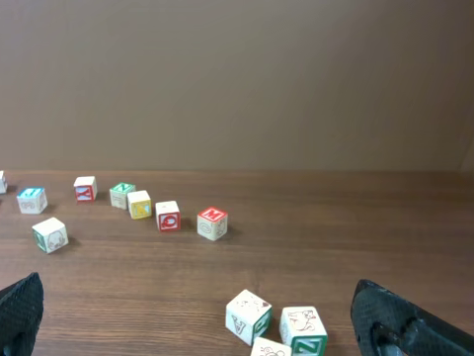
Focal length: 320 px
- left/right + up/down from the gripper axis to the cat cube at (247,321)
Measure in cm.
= right: 4.3, then down: 16.1
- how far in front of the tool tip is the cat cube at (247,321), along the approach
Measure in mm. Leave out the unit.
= 132
